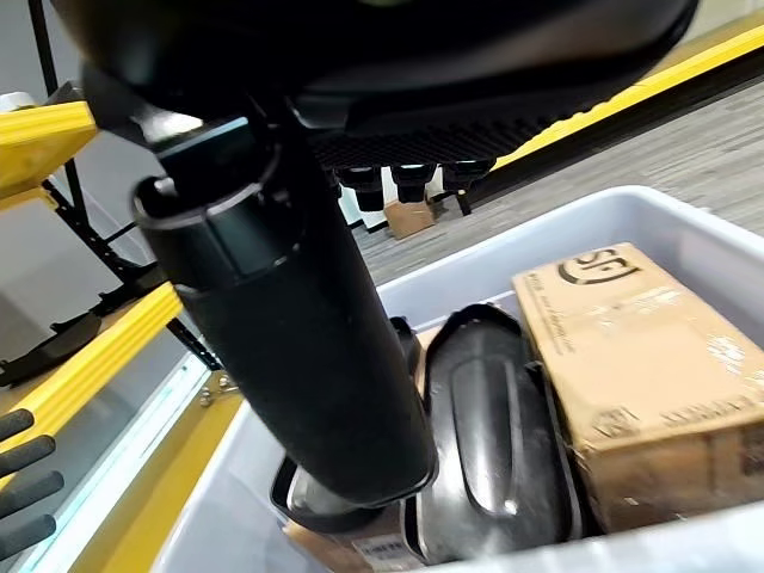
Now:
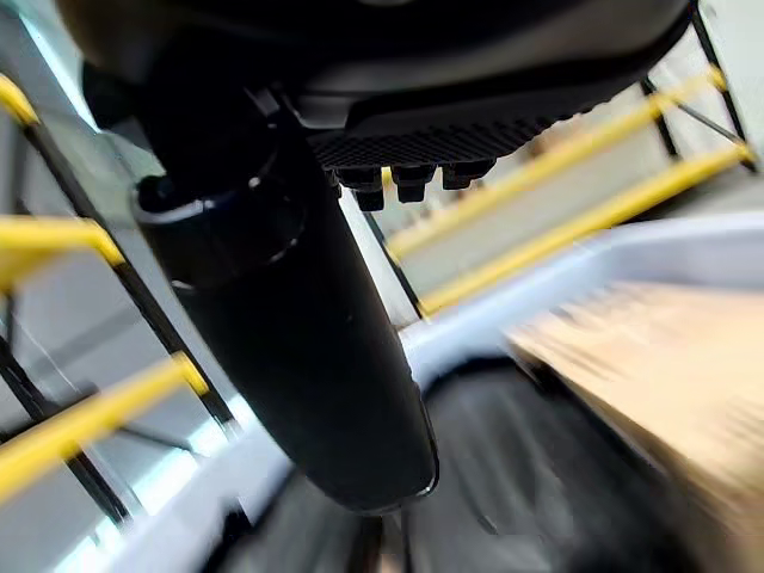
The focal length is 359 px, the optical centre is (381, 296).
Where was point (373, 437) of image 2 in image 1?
on the gripper
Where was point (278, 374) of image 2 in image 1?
on the gripper
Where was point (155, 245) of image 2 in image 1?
on the gripper
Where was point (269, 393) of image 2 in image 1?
on the gripper
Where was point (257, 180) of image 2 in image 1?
on the gripper
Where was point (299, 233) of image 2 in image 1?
on the gripper
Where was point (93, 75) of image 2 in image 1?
on the gripper
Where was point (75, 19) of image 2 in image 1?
on the gripper
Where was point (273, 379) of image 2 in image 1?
on the gripper
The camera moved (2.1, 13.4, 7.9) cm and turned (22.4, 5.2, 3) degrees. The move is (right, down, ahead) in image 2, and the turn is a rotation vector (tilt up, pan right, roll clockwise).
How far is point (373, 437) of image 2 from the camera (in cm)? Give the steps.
In image 1: it moves with the camera, so can't triangulate
Depth ≈ 7.5 cm
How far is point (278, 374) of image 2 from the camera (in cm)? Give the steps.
In image 1: it moves with the camera, so can't triangulate
Depth ≈ 6.2 cm
